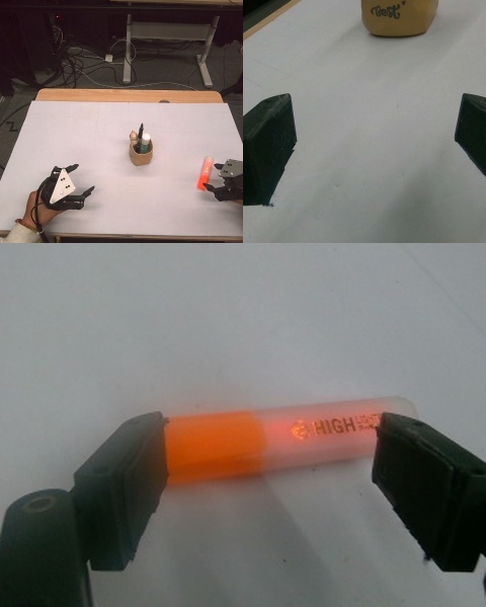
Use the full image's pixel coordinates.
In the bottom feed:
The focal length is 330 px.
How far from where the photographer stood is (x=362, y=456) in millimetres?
141

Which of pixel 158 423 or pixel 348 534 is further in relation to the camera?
pixel 348 534

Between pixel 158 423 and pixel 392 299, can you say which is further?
pixel 392 299

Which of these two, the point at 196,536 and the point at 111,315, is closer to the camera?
the point at 196,536

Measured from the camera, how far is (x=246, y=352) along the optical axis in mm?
154

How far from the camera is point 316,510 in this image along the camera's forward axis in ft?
0.441

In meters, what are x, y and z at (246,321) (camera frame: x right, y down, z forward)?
(0.002, -0.051, 0.161)

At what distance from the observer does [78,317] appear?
0.138m

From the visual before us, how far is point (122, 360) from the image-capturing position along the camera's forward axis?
136mm

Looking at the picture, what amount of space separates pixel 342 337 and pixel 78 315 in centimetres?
12.7

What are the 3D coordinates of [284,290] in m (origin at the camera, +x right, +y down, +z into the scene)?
(0.022, -0.072, 0.176)

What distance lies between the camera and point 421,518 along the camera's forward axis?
79 mm

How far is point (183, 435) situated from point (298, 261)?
13.1 cm

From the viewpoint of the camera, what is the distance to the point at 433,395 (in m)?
0.177

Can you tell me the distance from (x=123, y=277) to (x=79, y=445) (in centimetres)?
8.3

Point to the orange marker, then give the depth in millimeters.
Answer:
(264,440), 123 millimeters

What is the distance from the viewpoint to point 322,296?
0.183m

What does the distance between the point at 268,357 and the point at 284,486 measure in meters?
0.061
